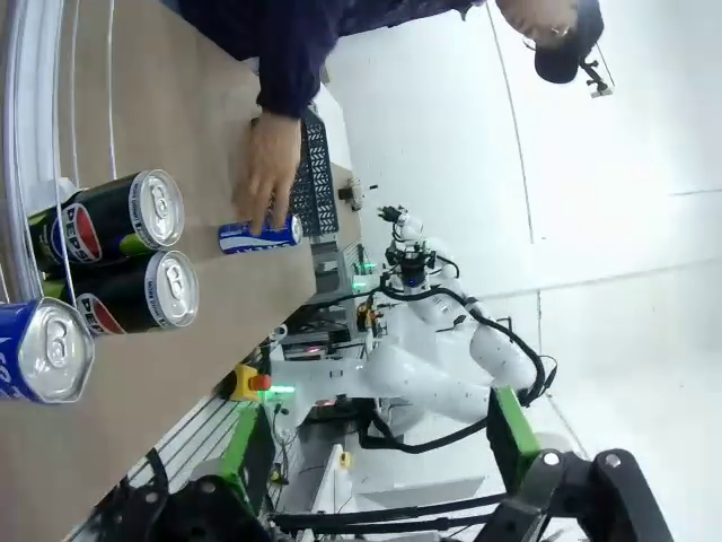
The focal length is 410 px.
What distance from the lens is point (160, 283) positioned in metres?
0.249

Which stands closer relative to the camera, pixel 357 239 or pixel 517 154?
pixel 357 239

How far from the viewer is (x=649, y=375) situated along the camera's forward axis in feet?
13.909

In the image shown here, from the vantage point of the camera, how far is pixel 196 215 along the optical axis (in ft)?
1.890

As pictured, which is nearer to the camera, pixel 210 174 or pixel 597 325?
pixel 210 174

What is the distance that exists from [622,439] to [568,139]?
11.272 ft

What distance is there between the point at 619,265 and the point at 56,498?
17.568 ft

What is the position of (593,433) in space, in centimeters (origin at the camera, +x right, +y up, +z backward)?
(230.3, -144.4, -358.8)

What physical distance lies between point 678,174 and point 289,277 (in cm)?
526.2

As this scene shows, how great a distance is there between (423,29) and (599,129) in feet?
8.159

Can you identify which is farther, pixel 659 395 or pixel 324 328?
pixel 659 395

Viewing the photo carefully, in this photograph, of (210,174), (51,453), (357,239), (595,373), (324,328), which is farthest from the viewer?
(595,373)

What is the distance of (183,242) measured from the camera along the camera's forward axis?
0.530 meters

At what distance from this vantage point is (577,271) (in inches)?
176.94

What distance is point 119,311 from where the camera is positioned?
9.77 inches

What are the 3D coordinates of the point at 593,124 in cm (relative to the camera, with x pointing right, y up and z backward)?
(273.8, 204.2, -417.8)

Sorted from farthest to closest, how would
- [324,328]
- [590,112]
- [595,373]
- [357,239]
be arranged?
1. [595,373]
2. [590,112]
3. [357,239]
4. [324,328]

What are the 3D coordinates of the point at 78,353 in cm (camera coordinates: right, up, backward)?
(-15.0, -3.2, -17.1)

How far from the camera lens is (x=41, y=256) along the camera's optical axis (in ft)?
0.816

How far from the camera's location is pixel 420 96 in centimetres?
447.2

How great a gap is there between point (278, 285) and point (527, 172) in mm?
4310

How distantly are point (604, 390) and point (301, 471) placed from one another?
4382 mm

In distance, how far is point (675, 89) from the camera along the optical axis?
3668mm
